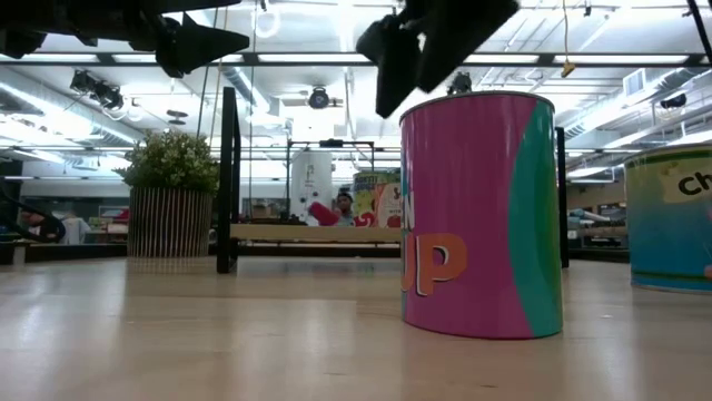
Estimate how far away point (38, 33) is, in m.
0.363
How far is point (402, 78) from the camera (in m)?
0.293
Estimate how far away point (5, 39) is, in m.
0.316
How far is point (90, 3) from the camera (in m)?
0.302
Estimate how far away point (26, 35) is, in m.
0.349
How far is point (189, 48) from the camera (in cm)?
38.3
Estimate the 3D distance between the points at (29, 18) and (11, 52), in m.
0.085
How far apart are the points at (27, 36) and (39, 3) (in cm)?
8.0
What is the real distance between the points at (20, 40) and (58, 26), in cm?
7.6
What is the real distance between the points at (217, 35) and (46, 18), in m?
0.141
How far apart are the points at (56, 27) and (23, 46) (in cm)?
7.6
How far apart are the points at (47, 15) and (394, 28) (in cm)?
29.0
